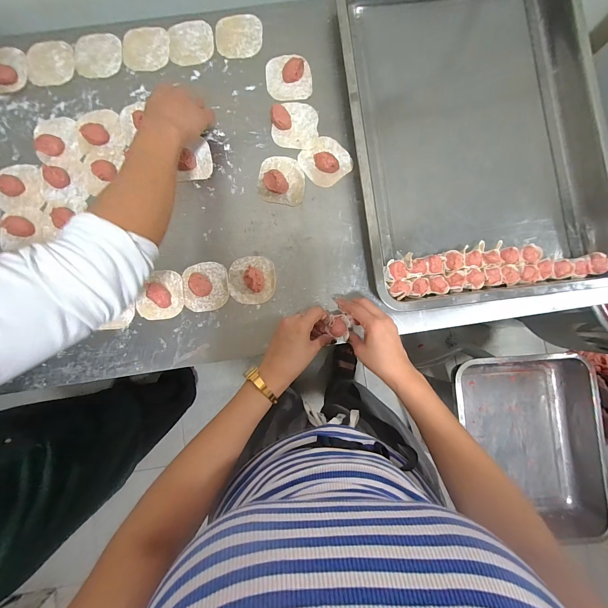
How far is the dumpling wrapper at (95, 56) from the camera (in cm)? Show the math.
Edges: (74, 56), (122, 56)
Actual span ≈ 8.1 cm
Span in pixels = 122 - 74 = 48 px
Focal length ≈ 300 px
Distance from the camera = focal length * actual span / span in pixels = 300 * 8.1 / 48 = 50.6 cm
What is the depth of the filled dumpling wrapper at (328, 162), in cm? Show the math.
Edges: (310, 142), (344, 177)
Actual span ≈ 8.0 cm
Span in pixels = sqrt((344 - 310)^2 + (177 - 142)^2) = 49 px
Distance from the camera = focal length * actual span / span in pixels = 300 * 8.0 / 49 = 49.0 cm
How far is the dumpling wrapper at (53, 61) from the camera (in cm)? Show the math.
Edges: (26, 63), (74, 63)
Actual span ≈ 8.1 cm
Span in pixels = 74 - 26 = 48 px
Distance from the camera = focal length * actual span / span in pixels = 300 * 8.1 / 48 = 50.6 cm
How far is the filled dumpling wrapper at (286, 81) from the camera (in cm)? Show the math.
Edges: (265, 78), (312, 78)
Actual span ≈ 8.0 cm
Span in pixels = 312 - 265 = 47 px
Distance from the camera = focal length * actual span / span in pixels = 300 * 8.0 / 47 = 51.1 cm
